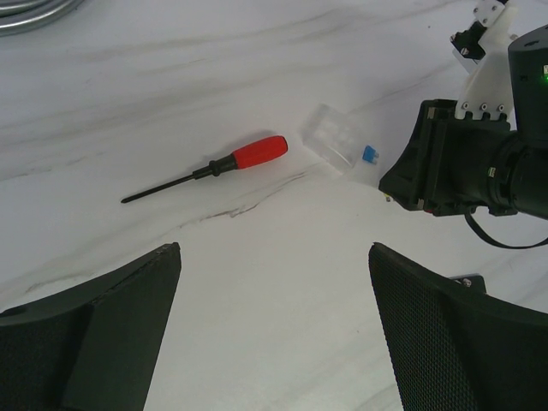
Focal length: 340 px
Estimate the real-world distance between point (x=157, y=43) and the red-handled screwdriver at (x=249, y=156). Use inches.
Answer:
6.1 in
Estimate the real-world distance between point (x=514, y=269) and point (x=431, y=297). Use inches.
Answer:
17.4 in
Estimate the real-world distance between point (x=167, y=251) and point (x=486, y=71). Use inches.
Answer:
10.2 in
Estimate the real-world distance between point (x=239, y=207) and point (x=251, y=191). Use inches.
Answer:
0.8 in
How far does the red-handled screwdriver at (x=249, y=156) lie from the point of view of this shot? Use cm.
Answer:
32.7 cm
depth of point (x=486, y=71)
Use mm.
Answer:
249 mm
